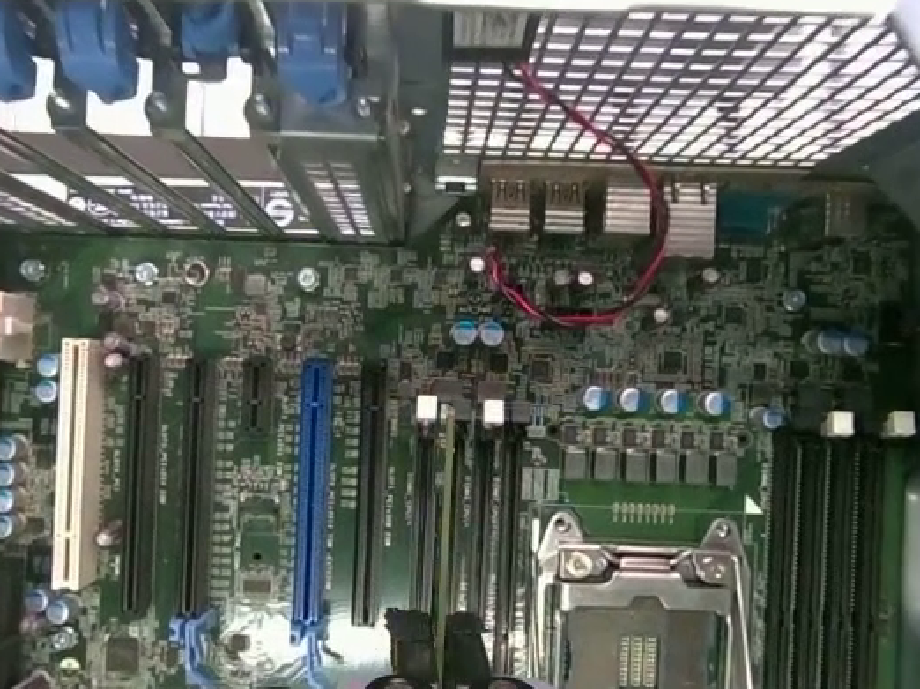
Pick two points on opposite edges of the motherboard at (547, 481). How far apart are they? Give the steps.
Real size ≈ 31.3 cm
Opposite edges: (4, 483), (899, 481)
Size in pixels = sqrt((899 - 4)^2 + (483 - 481)^2) = 895 px
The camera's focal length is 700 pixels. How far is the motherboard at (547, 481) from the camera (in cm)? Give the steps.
Depth = focal length * real size / size in pixels = 700 * 31.3 / 895 = 24.5 cm
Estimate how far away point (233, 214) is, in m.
0.212
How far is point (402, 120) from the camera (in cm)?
16.6
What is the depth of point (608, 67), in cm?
13.6
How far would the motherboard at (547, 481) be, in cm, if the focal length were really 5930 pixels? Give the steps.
Depth = focal length * real size / size in pixels = 5930 * 31.3 / 895 = 207.4 cm
